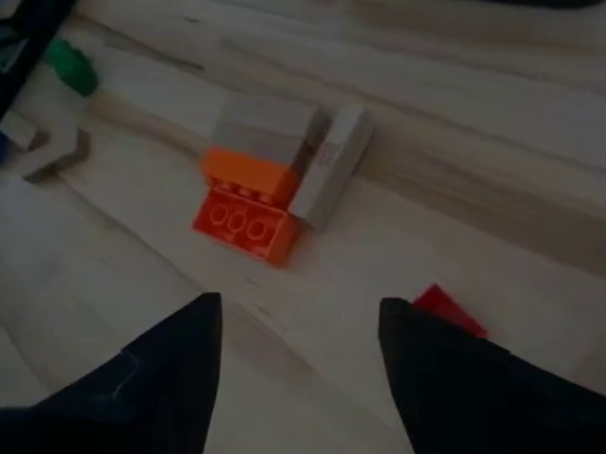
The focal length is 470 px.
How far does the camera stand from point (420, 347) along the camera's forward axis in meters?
0.086

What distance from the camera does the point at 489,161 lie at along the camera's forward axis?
26.3cm

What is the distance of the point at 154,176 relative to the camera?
1.203ft

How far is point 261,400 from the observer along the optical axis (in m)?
0.269

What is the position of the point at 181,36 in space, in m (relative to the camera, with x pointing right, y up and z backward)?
(-0.110, 0.172, -0.411)

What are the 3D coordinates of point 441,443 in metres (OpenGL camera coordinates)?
(0.023, -0.036, -0.079)

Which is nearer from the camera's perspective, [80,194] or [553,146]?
[553,146]

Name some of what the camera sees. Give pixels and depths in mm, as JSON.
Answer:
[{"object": "orange brick", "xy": [251, 216], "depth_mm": 288}]

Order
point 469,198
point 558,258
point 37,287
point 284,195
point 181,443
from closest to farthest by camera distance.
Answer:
point 181,443, point 558,258, point 469,198, point 284,195, point 37,287

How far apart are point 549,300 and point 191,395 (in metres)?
0.205

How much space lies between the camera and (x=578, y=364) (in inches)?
8.52

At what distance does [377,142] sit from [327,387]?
14.9 centimetres

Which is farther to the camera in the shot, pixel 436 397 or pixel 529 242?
pixel 529 242

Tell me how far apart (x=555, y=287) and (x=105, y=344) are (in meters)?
0.290

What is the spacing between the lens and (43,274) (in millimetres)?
385

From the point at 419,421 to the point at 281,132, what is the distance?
0.801 ft

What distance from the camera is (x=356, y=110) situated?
27.9 cm

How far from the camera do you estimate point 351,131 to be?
0.908 ft
